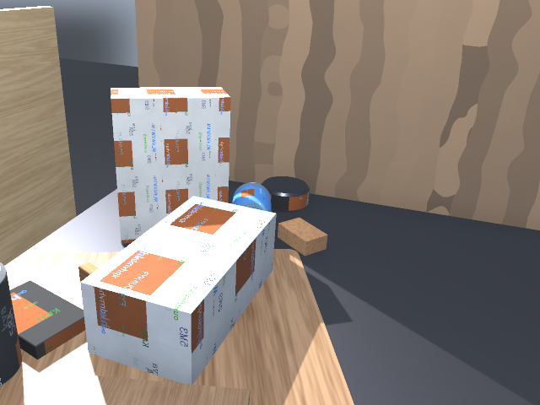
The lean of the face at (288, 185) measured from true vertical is 90 deg.
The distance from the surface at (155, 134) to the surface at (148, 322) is 11.5 in.
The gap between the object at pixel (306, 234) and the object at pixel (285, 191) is 2.5 in.
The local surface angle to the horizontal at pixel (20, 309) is 0 deg.
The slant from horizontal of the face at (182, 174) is 90 deg.
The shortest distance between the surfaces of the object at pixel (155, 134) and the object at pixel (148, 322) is 1.8 in.
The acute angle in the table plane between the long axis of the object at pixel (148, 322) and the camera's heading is 19 deg.
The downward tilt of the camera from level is 24 deg.
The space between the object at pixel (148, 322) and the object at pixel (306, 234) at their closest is 2.6 in.
